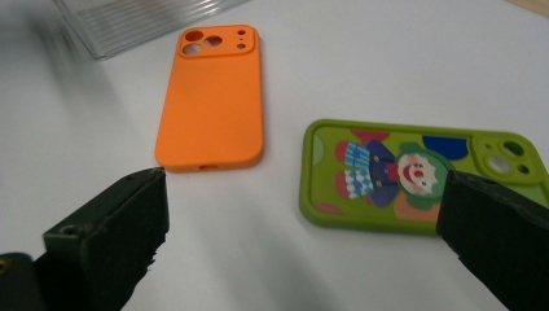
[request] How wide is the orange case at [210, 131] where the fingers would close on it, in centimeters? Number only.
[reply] 7.4
